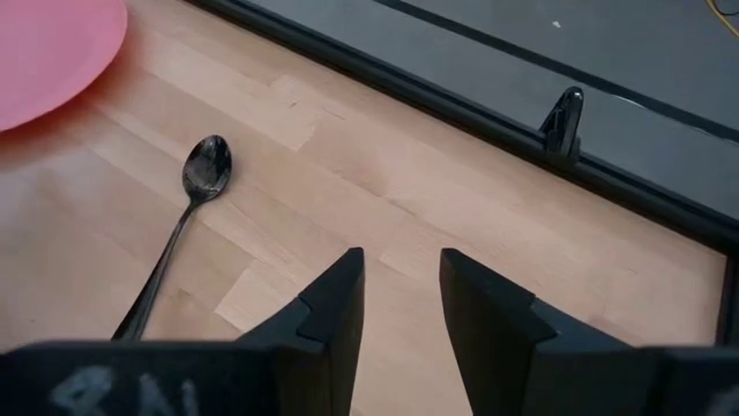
gripper tip distance to the spoon	23.9 cm.
